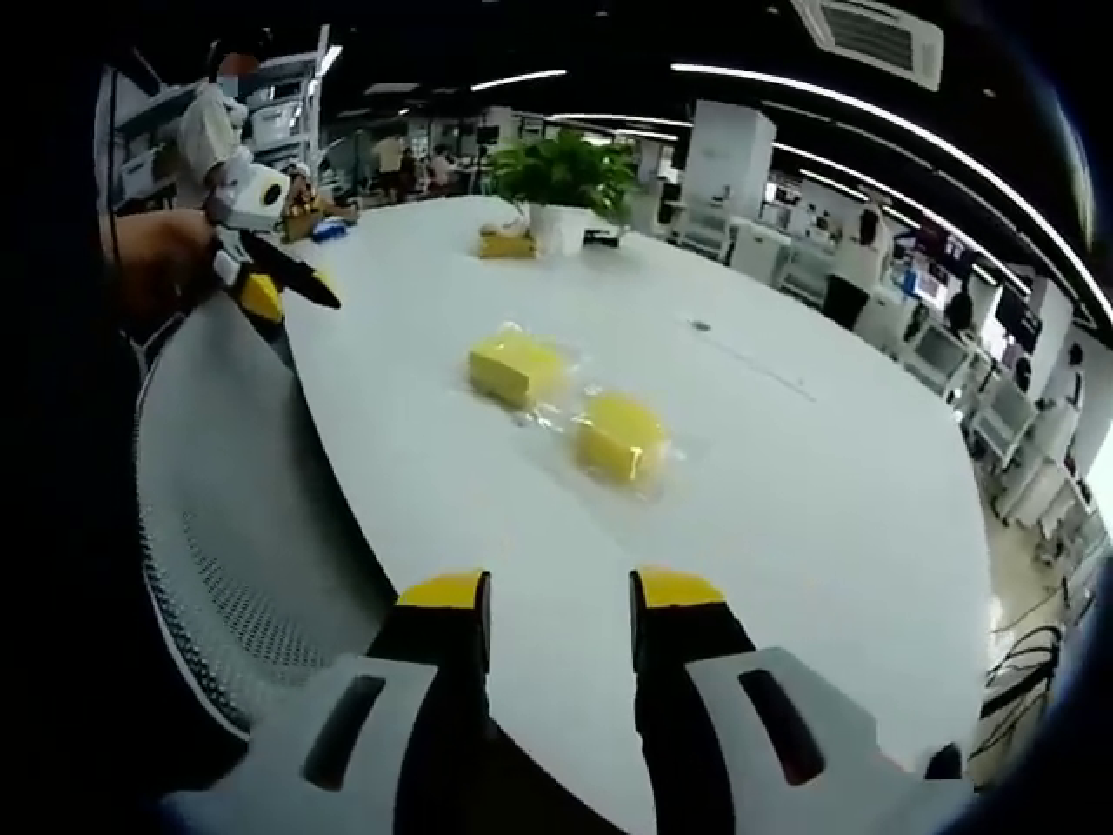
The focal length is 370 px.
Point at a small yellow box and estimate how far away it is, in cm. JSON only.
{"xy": [619, 439], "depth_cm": 30.9}
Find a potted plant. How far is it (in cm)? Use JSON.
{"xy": [569, 178], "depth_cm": 69.5}
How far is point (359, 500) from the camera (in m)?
0.267
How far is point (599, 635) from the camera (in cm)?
20.9
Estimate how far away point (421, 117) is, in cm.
404.7
